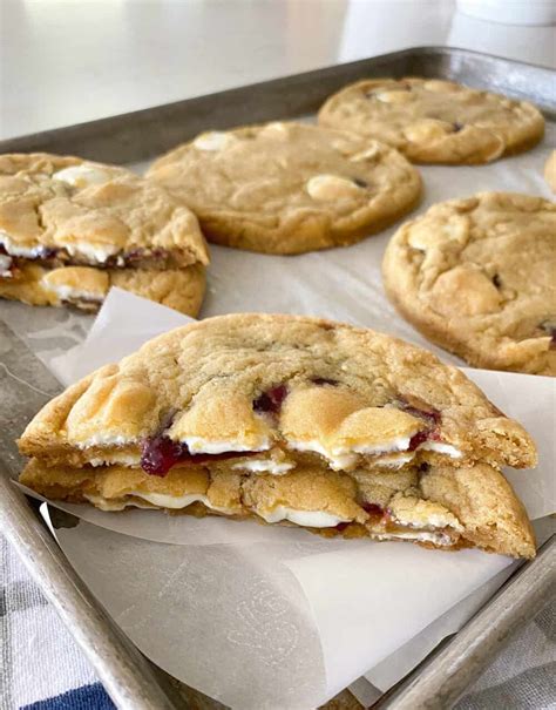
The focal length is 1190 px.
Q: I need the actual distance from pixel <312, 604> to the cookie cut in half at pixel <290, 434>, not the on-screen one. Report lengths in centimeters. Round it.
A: 4cm
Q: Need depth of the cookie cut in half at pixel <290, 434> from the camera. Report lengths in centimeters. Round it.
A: 25cm
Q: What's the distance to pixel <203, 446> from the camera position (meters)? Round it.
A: 0.25m
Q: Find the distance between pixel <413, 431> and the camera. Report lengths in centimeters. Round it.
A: 25cm
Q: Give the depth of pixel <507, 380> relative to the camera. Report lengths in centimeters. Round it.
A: 28cm
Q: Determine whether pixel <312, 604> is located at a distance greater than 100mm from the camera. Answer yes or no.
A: yes
